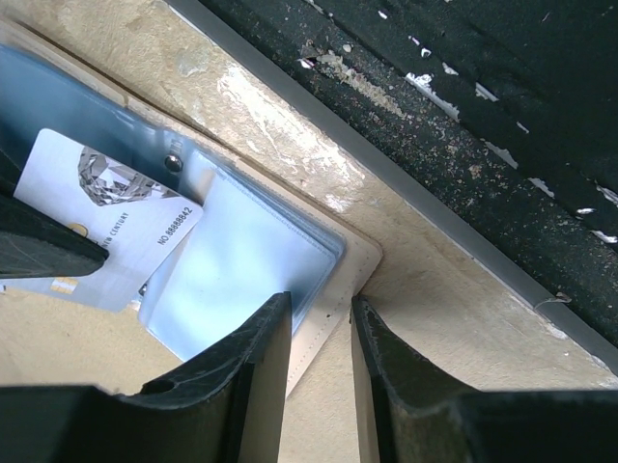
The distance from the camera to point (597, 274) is 126 mm.
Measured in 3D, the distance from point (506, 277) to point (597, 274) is 31 mm.
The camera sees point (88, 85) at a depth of 155 mm.
